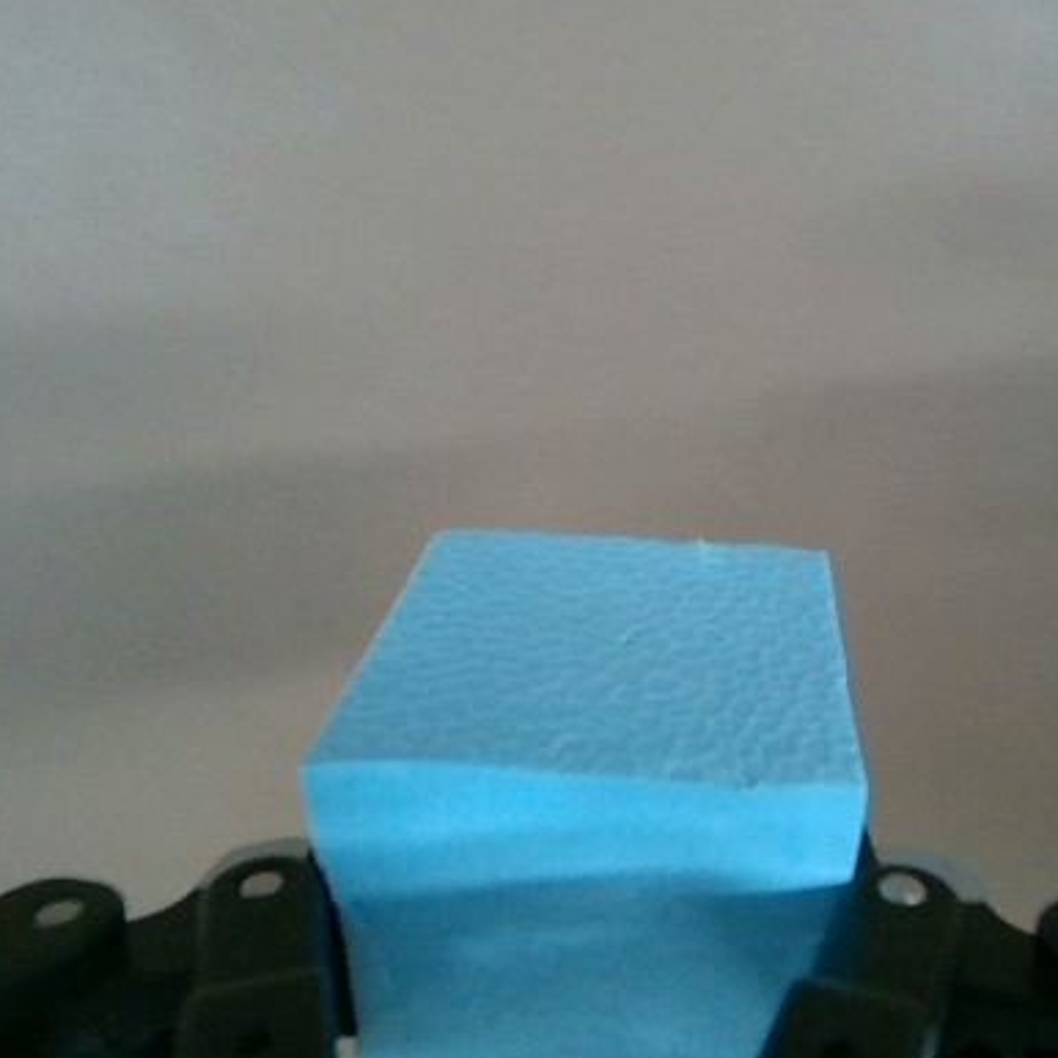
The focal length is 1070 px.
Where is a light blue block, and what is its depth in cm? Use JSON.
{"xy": [589, 773], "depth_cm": 10.6}
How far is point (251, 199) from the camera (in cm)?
35.0
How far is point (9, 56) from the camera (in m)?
0.335
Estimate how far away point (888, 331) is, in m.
0.373
